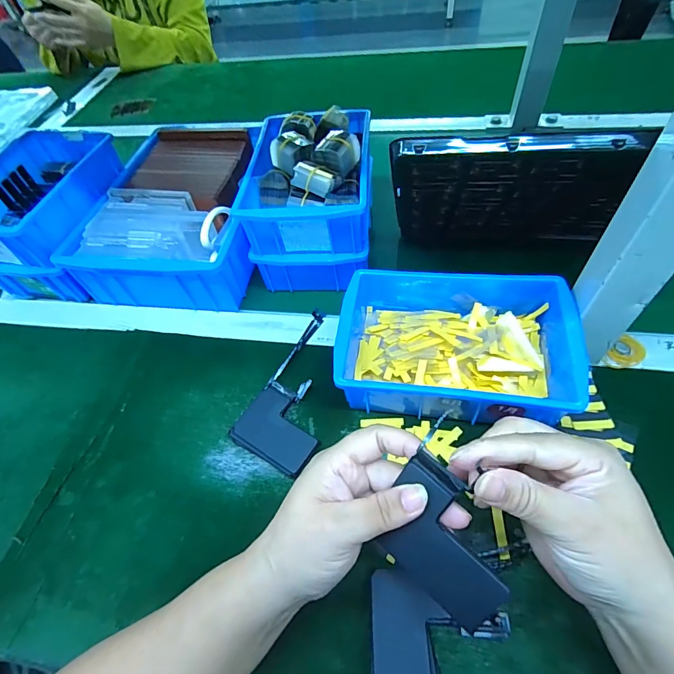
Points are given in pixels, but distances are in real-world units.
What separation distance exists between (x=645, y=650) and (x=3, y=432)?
54.1 centimetres

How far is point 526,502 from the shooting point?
19.4cm

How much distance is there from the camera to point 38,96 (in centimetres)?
92.4

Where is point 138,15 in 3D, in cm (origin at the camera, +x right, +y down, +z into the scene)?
(-52.0, -84.0, 103.0)

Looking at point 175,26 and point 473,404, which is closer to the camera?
point 473,404

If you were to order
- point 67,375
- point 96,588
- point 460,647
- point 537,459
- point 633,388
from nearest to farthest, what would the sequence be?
point 537,459 → point 460,647 → point 96,588 → point 633,388 → point 67,375

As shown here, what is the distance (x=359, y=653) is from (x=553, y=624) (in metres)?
0.135

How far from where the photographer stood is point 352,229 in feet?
1.299

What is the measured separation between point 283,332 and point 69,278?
275 millimetres

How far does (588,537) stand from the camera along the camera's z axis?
18.5 centimetres

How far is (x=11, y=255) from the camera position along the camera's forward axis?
1.527ft

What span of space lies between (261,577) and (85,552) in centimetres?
20.4

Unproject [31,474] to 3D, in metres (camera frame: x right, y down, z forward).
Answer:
(-0.288, 0.130, 0.371)

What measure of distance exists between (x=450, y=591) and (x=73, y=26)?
4.101 feet

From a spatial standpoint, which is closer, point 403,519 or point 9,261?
point 403,519

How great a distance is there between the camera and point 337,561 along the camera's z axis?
0.207 metres

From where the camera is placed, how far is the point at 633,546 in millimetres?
181

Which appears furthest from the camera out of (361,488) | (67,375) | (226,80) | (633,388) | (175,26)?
(175,26)

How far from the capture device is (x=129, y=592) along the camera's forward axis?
310 mm

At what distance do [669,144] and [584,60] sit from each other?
0.714 m

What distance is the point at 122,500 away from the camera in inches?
13.82

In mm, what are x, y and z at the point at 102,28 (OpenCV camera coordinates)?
(-541, -712, 909)

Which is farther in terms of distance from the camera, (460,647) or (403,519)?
(460,647)
